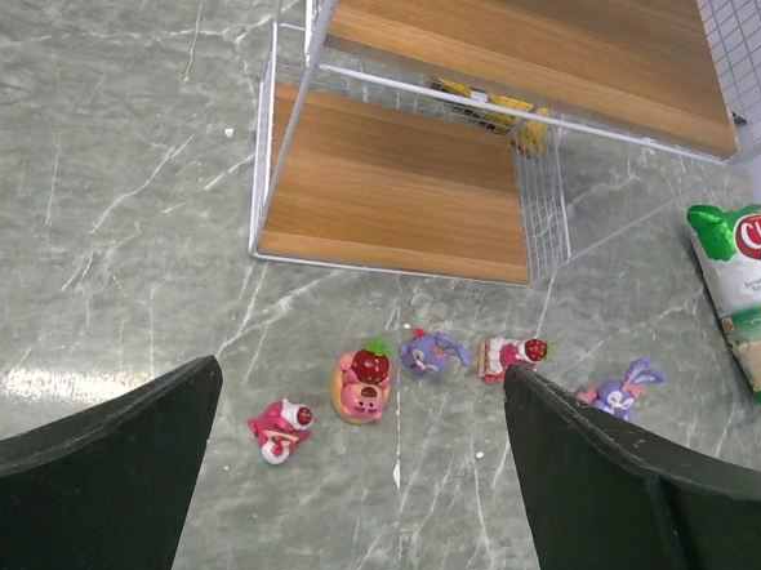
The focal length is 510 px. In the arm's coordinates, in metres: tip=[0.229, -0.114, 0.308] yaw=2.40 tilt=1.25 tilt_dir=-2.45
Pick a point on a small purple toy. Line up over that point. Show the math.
Small purple toy: at (426, 355)
Going straight down, the gripper lands at: (236, 446)
Gap right in the picture: about 0.148 m
Gap up in the picture: about 0.080 m
Picture right, in the arm's axes = (cos(yaw), sin(yaw)) = (cos(2.40), sin(2.40)) = (-0.737, 0.675)
Picture up, in the arm's axes = (-sin(yaw), cos(yaw)) = (-0.675, -0.737)
Move = gap right * picture right + gap up * picture up = 0.148 * (-0.737, 0.675) + 0.080 * (-0.675, -0.737) = (-0.163, 0.041) m
Target = tip + move = (0.229, -0.114) + (-0.163, 0.041) = (0.066, -0.073) m
Length of the move = sqrt((-0.163)^2 + 0.041^2) = 0.168 m
Lined up already (within 0.02 m)? 0.168 >= 0.02, so no
